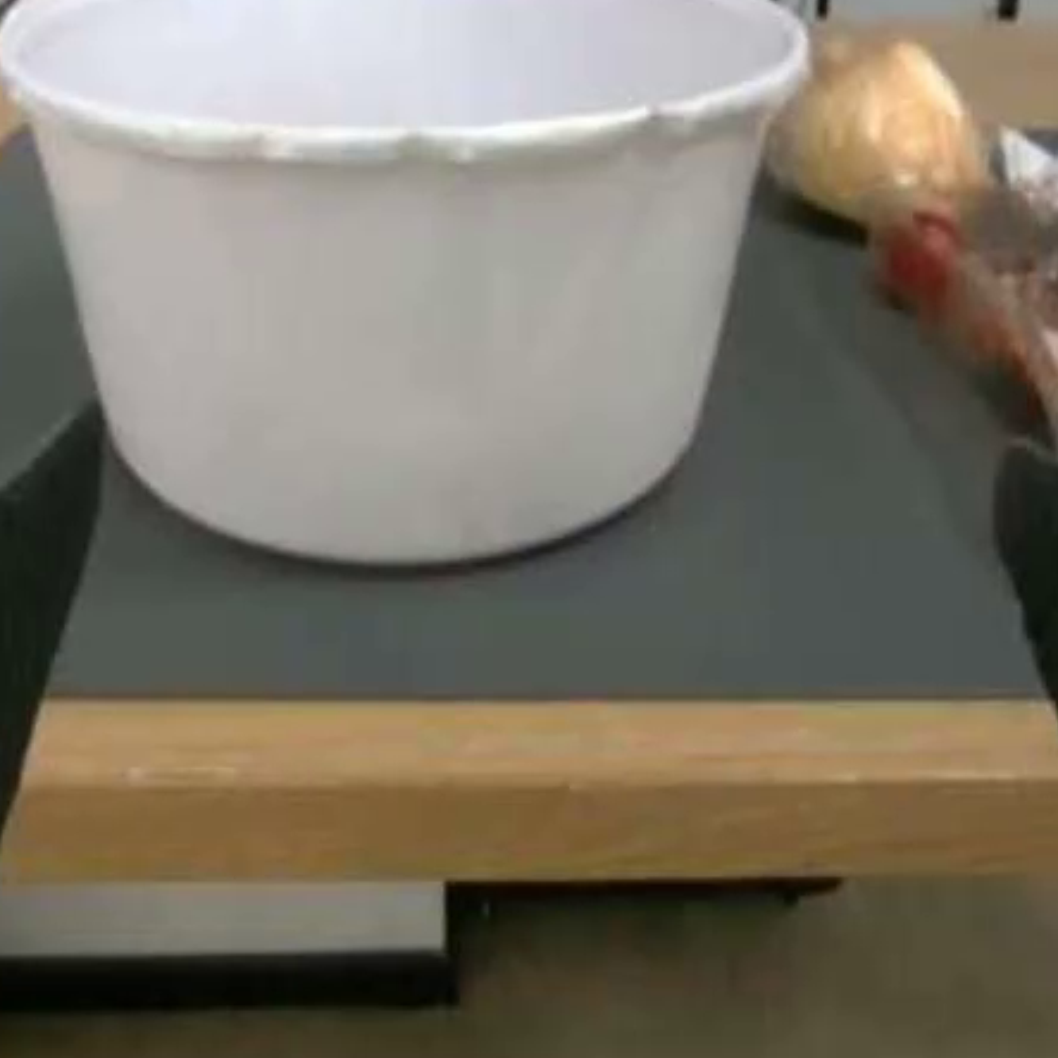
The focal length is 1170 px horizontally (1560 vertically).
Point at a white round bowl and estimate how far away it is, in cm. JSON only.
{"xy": [403, 194], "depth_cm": 25.9}
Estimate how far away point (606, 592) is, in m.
0.310
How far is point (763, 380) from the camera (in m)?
0.401
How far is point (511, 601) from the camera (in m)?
0.308
